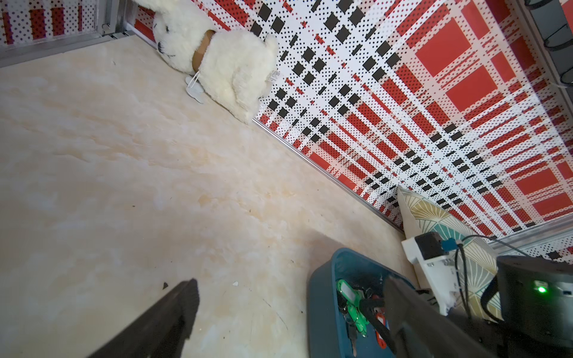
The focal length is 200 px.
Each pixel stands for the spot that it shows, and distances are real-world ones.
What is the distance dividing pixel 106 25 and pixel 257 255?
19.08 inches

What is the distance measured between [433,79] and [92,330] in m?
0.619

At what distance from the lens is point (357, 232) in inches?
19.12

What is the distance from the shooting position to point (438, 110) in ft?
1.544

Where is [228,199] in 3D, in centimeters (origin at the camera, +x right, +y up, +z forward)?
(-9.3, -3.2, 30.8)

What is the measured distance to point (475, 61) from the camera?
39.7 cm

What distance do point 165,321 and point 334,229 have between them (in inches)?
15.43

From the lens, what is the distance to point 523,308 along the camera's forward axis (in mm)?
185

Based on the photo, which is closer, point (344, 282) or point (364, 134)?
point (344, 282)

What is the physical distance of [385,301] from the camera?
3.72 inches

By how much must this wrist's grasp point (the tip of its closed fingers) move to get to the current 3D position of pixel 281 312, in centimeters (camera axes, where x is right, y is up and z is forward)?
(-1.0, -11.6, 16.8)

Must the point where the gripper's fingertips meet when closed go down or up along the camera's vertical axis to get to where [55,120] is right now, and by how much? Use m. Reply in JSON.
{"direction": "up", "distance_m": 0.108}

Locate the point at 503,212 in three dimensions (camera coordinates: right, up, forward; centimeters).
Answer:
(67.9, -10.5, 63.6)

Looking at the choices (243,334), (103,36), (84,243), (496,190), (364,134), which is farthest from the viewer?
(496,190)

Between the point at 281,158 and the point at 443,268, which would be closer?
the point at 443,268

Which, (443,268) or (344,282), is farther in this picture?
(344,282)

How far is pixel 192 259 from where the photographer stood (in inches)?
9.08

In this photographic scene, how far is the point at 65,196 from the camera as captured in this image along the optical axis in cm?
19.2

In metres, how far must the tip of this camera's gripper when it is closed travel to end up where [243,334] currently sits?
0.177

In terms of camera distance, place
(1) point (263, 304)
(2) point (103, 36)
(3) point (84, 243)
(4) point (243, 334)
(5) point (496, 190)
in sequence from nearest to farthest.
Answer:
(3) point (84, 243) < (4) point (243, 334) < (1) point (263, 304) < (2) point (103, 36) < (5) point (496, 190)

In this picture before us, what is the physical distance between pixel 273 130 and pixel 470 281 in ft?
1.777

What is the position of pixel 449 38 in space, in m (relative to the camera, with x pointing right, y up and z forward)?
(0.302, 0.246, 0.379)

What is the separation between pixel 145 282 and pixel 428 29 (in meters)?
0.562

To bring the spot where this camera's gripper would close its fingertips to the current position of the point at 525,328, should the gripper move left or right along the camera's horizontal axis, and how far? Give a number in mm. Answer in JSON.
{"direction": "right", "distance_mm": 216}

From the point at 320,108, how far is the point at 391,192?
14.22 inches

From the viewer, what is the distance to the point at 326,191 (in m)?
0.503

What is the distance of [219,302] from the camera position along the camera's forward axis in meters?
0.225
